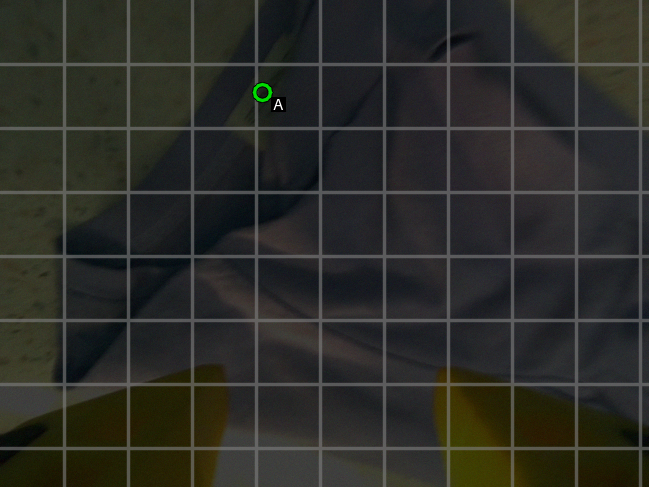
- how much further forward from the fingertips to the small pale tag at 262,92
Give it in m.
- 0.083 metres
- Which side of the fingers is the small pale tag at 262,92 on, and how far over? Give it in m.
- Left: 0.025 metres
